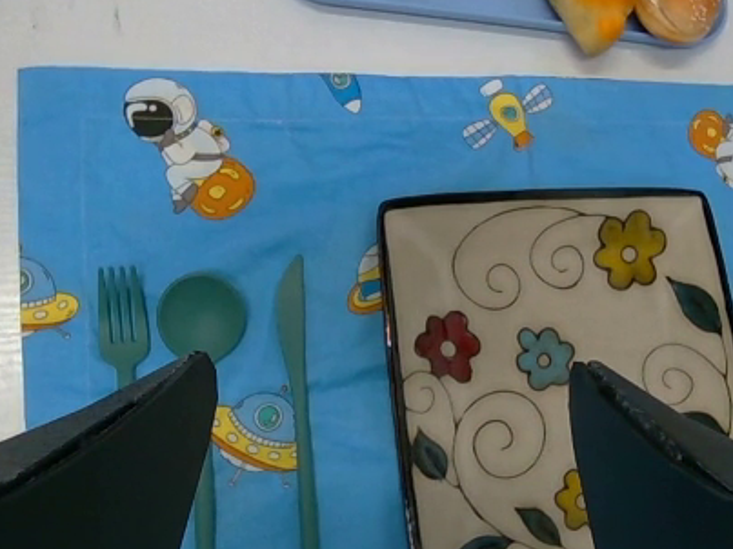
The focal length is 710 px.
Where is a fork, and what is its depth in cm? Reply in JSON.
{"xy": [120, 326], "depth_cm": 34.3}
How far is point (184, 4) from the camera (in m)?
0.384
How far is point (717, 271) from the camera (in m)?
0.426
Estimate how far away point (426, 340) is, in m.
0.372
